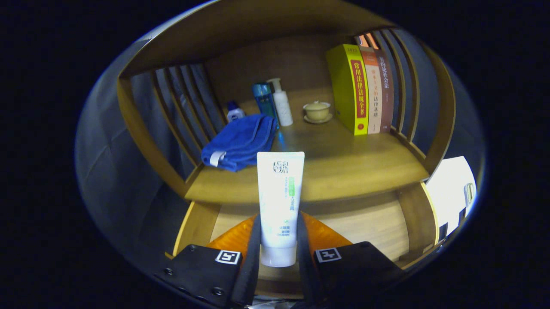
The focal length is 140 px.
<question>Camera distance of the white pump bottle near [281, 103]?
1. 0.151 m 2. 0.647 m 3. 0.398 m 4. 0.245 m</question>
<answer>3</answer>
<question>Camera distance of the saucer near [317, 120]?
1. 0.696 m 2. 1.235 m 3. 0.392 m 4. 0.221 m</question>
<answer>3</answer>
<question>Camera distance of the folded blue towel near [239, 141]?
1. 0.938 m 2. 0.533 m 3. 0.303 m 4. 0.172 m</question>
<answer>3</answer>
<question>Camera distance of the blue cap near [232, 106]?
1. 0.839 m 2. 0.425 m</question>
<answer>2</answer>
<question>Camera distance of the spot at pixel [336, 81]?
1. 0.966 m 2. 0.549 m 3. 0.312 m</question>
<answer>3</answer>
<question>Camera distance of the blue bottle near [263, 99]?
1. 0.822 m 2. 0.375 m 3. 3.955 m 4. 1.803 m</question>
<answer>2</answer>
